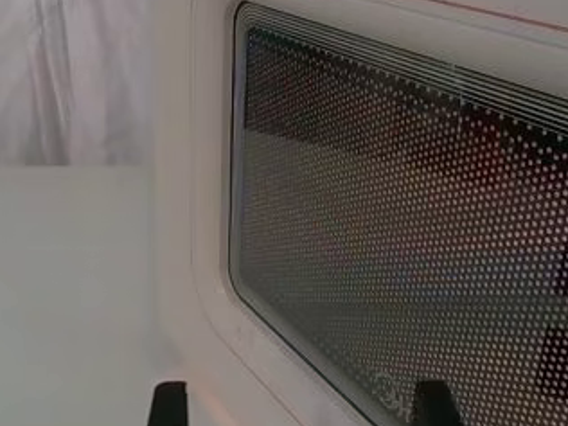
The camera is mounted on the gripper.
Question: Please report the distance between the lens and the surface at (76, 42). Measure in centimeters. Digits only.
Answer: 64.1

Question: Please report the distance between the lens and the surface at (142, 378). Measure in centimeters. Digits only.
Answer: 37.8

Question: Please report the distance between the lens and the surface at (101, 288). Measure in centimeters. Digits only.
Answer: 45.2

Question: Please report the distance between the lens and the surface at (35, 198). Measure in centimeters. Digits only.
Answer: 56.3

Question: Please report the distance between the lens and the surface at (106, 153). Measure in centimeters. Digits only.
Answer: 68.9

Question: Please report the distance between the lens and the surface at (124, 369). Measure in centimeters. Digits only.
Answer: 38.3

